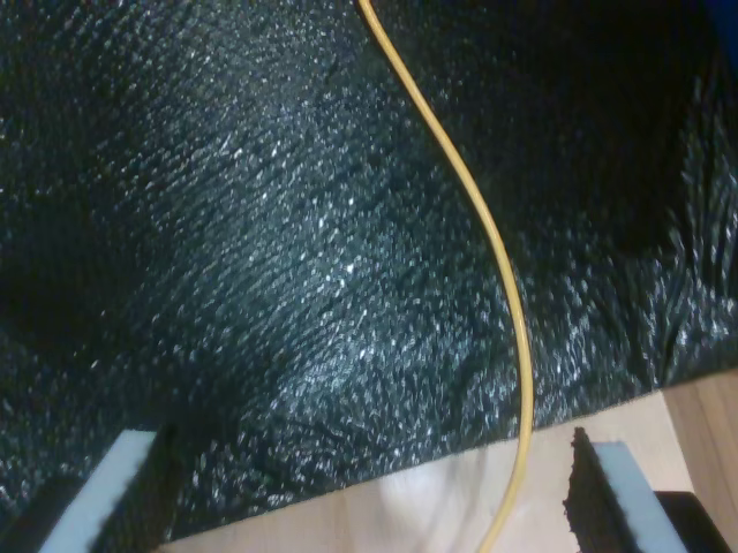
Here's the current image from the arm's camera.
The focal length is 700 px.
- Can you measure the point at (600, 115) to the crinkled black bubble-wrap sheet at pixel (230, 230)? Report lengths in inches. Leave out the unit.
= 9.1
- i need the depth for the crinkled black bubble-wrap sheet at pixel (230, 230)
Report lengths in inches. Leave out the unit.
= 15.5
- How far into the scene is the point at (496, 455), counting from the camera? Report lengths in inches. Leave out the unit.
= 15.0
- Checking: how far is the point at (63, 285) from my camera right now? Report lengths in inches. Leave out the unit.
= 14.9
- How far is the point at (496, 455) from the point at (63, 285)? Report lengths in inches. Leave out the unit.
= 9.8
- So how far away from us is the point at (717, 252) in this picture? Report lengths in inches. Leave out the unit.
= 16.3
